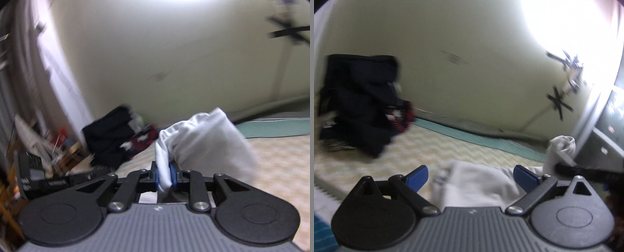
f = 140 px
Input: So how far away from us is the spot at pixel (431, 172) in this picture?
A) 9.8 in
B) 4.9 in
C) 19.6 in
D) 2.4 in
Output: A
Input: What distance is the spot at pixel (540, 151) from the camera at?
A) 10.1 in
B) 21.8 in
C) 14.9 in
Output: B
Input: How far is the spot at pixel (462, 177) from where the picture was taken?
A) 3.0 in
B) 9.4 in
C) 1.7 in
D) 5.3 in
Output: B
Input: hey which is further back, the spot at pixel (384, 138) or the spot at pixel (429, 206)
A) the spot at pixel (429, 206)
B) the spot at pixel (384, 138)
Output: B
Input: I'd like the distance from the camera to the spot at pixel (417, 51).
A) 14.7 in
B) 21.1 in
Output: A
